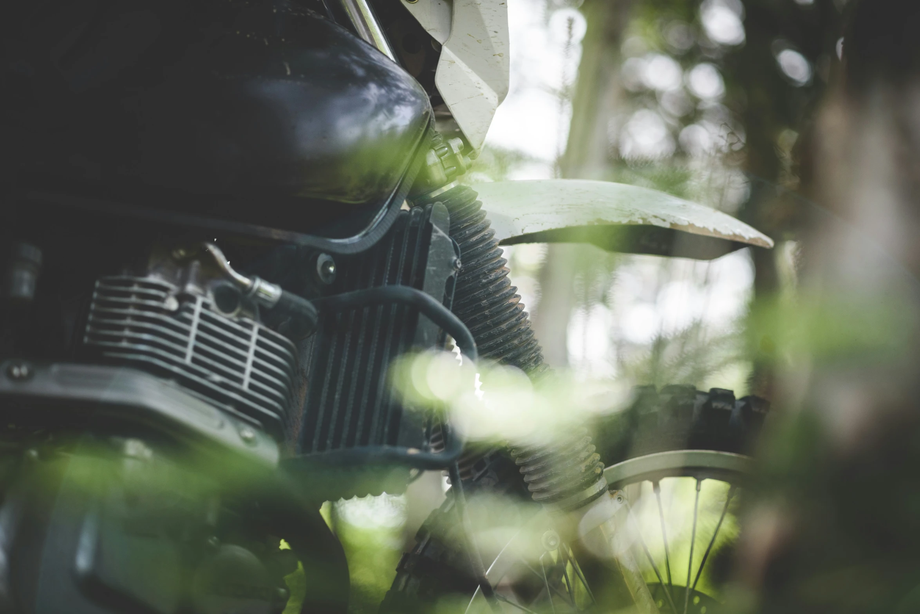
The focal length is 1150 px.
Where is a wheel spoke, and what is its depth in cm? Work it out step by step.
Pixel: (714, 535)
Edge pixels: (692, 589), (734, 485)
Span in the image = sqrt((734 - 692)^2 + (589 - 485)^2) = 112 px
Real span ≈ 13.3 cm
Distance from the camera = focal length * real span / span in the image = 1150 * 13.3 / 112 = 136.6 cm
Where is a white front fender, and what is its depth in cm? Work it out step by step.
Pixel: (613, 218)
Edge pixels: (480, 199), (770, 240)
Span in the image = sqrt((770 - 480)^2 + (240 - 199)^2) = 293 px
Real span ≈ 31.8 cm
Distance from the camera = focal length * real span / span in the image = 1150 * 31.8 / 293 = 124.8 cm
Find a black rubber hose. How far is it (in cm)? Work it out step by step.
Pixel: (512, 348)
Edge pixels: (449, 191), (573, 506)
Span in the image = sqrt((573 - 449)^2 + (506 - 191)^2) = 339 px
Real span ≈ 34.4 cm
Distance from the camera = focal length * real span / span in the image = 1150 * 34.4 / 339 = 116.7 cm
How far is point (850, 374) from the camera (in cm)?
85.3
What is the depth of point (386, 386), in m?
1.023
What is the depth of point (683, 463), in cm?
131.4
